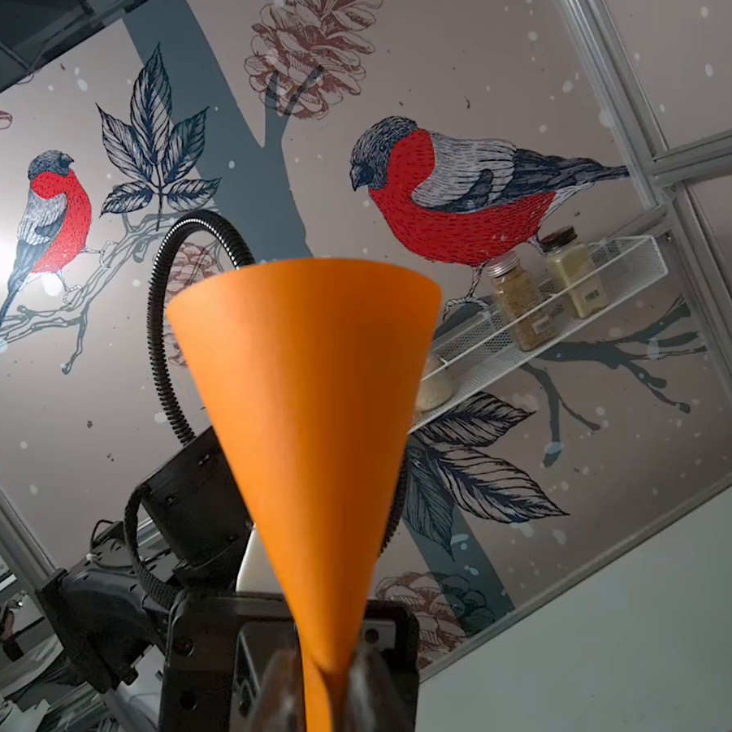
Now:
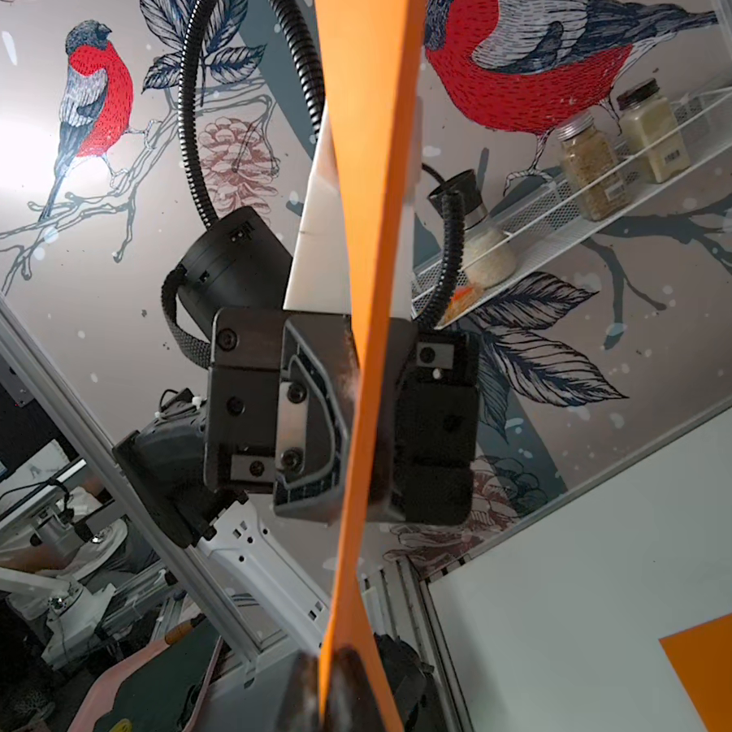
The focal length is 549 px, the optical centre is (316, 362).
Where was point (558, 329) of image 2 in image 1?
[499, 446]
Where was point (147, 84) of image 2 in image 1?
[105, 209]
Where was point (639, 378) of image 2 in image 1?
[578, 496]
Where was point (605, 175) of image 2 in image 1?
[532, 311]
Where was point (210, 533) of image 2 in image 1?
[131, 676]
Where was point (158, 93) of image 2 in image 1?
[115, 218]
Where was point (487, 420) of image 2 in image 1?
[432, 535]
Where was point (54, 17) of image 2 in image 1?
[19, 146]
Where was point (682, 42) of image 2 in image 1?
[599, 191]
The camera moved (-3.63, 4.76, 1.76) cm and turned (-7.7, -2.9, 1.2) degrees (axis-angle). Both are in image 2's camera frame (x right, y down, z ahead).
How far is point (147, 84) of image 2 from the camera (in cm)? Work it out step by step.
In image 1: (105, 209)
Lens distortion: small, but non-square pixels can throw off triangulation
Estimated depth ≈ 70.9 cm
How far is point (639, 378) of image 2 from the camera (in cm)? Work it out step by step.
In image 1: (578, 496)
Lens distortion: small, but non-square pixels can throw off triangulation
Estimated depth ≈ 82.9 cm
